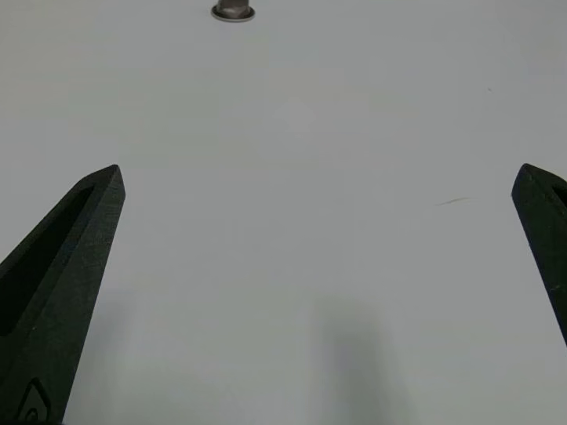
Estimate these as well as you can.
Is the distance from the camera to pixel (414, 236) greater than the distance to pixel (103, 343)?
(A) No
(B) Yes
(B)
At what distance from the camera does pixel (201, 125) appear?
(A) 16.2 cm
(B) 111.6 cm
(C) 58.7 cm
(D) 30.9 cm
(D)
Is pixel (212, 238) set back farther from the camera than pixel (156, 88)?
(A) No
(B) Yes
(A)
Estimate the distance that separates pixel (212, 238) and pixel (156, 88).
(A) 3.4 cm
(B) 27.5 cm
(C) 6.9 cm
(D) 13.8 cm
(D)
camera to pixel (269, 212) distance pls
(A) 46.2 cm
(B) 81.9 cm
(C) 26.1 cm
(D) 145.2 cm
(C)
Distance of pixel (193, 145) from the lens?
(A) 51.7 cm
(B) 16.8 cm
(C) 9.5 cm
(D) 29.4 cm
(D)
